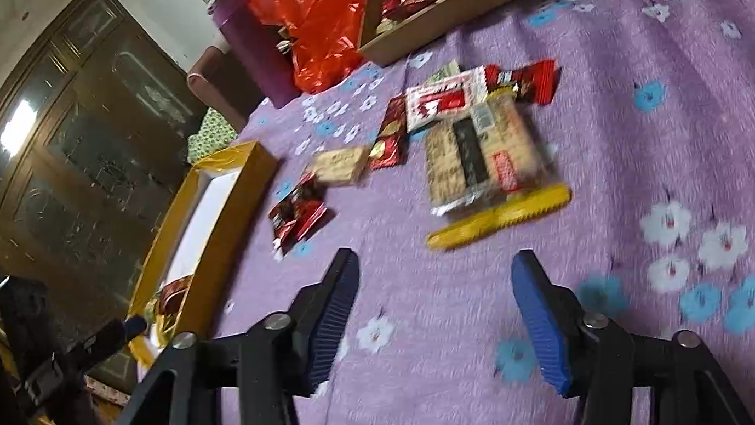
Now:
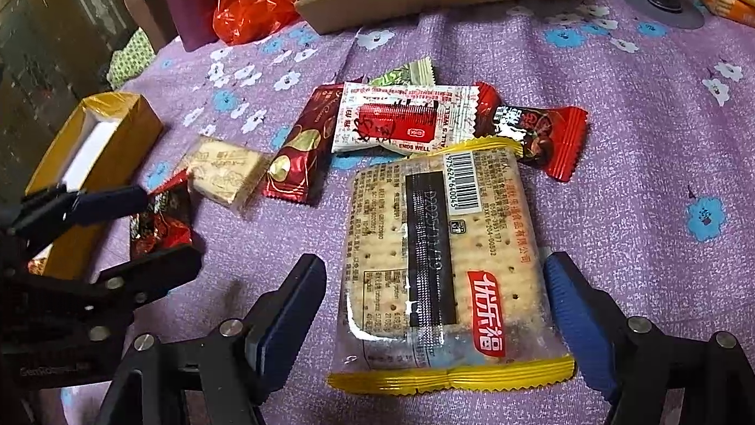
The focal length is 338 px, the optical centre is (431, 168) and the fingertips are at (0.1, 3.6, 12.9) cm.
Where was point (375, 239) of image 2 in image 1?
[441, 158]
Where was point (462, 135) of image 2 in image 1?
[481, 96]
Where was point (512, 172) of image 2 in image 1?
[509, 102]
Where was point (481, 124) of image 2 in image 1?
[490, 86]
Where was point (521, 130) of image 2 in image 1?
[514, 82]
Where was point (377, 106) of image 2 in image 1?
[428, 95]
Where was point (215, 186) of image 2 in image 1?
[335, 174]
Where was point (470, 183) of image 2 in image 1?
[486, 115]
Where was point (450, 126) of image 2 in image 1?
[473, 93]
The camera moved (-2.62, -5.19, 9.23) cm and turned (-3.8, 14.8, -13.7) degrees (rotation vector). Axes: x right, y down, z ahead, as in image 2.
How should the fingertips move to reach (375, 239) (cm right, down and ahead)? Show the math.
Same point in image 1: (441, 158)
Lens distortion: small
Corrected for the turn = (441, 158) rotated by (3.8, -14.8, 13.7) degrees = (358, 127)
Disparity in y = 127 - 239 = -112 px
Pixels from centre = 127 - 168 = -41 px
Depth = (focal length × move down - pixels from centre × move ahead) / disparity = (338 × (-5.19) - (-41) × 9.23) / (-112) = (-1754.22 - (-378.43)) / (-112) = -1375.79 / (-112) = 12.3 cm
Right of the camera ≈ -2.1 cm
Down from the camera ≈ 2.7 cm
Offset = (right, down, depth) - fingertips = (-2.1, 2.7, 12.3) - (0.1, 3.6, 12.9) = (-2.2, -0.9, -0.6) cm
Would the fingertips close on that exact spot? maybe
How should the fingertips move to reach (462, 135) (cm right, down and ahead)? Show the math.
Same point in image 1: (481, 96)
Lens distortion: small
Corrected for the turn = (481, 96) rotated by (3.8, -14.8, 13.7) degrees = (413, 77)
Disparity in y = 77 - 135 = -58 px
Pixels from centre = 77 - 168 = -91 px
Depth = (focal length × move down - pixels from centre × move ahead) / disparity = (338 × (-5.19) - (-91) × 9.23) / (-58) = (-1754.22 - (-839.93)) / (-58) = -914.29 / (-58) = 15.8 cm
Right of the camera = (x - centre x) × depth / focal length = (462 - 431) × 15.8 / 338 = 1.4 cm
Down from the camera = (y - centre y) × depth / focal length = (135 - 168) × 15.8 / 338 = -1.5 cm
Offset = (right, down, depth) - fingertips = (1.4, -1.5, 15.8) - (0.1, 3.6, 12.9) = (1.3, -5.1, 2.9) cm
Would the fingertips close on that exact spot? no
